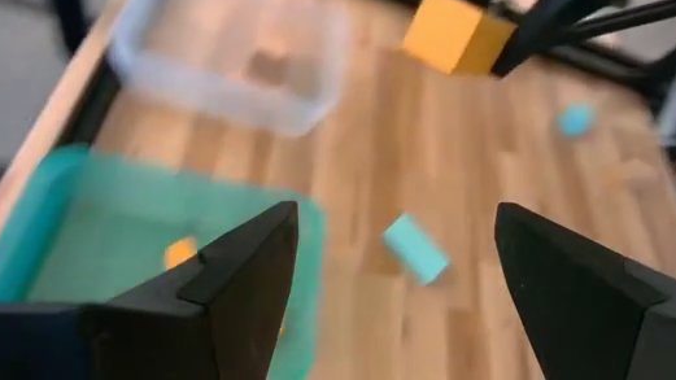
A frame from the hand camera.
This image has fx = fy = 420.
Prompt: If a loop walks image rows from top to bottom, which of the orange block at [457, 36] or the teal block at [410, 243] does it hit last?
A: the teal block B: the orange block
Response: A

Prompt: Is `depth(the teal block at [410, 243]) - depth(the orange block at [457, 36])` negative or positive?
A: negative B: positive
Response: B

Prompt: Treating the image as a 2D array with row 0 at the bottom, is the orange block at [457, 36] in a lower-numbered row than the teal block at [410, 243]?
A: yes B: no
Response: B

